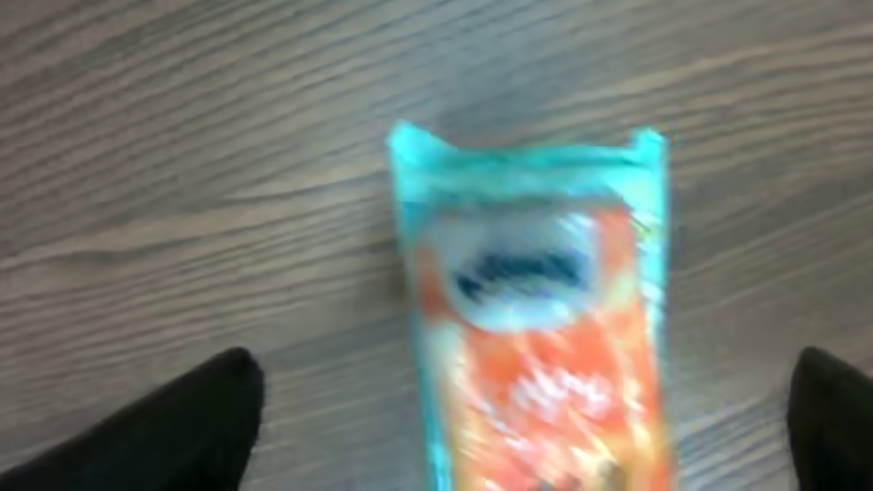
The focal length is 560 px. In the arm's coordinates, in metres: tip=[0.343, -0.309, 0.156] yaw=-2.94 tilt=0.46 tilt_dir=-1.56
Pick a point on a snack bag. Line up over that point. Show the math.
Snack bag: at (534, 223)
Going straight down, the gripper lands at: (497, 331)
Offset right in the image ~ 0.008 m
Offset up in the image ~ 0.024 m
Image right, in the arm's axes = (cos(yaw), sin(yaw)) = (cos(-2.94), sin(-2.94)) = (-0.980, -0.200)
Image up, in the arm's axes = (-sin(yaw), cos(yaw)) = (0.200, -0.980)
Move = offset right * image right + offset up * image up = 0.008 * (-0.980, -0.200) + 0.024 * (0.200, -0.980) = (-0.003, -0.025) m
Goal = tip + move = (0.343, -0.309) + (-0.003, -0.025) = (0.340, -0.334) m
Distance to move = sqrt((-0.003)**2 + (-0.025)**2) = 0.025 m
Lined up before the move (within 0.02 m)? 0.025 >= 0.02, so no
